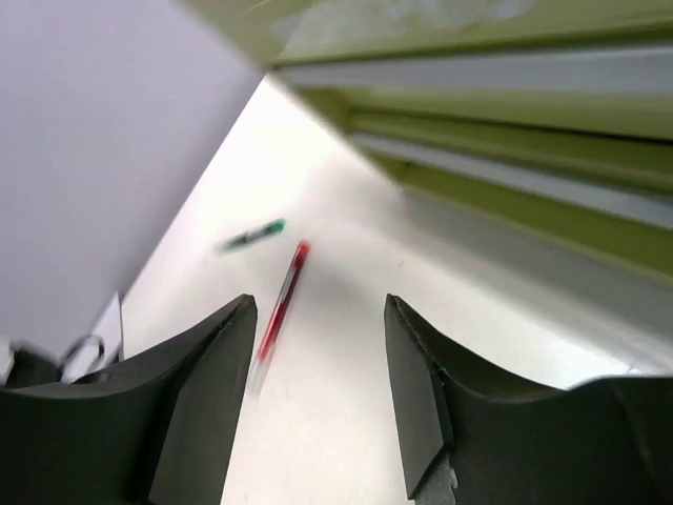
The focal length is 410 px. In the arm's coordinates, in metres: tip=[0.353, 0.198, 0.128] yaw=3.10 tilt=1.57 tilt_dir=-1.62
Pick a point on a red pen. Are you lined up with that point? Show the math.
Red pen: pixel (265, 352)
Where the gripper would land if it went straight down: (474, 393)
Error right in the image ≈ -0.180 m
Error up in the image ≈ 0.082 m
Image right, in the arm's axes = (cos(yaw), sin(yaw)) = (cos(3.10), sin(3.10)) = (-0.999, 0.042)
Image up, in the arm's axes = (-sin(yaw), cos(yaw)) = (-0.042, -0.999)
Move = error right × image right + error up × image up = -0.180 × (-0.999, 0.042) + 0.082 × (-0.042, -0.999) = (0.176, -0.089) m
Goal = tip + move = (0.353, 0.198) + (0.176, -0.089) = (0.529, 0.109) m
Distance to move = √(0.176² + (-0.089)²) = 0.197 m
Lined up (within 0.02 m)? 0.197 ≥ 0.02, so no
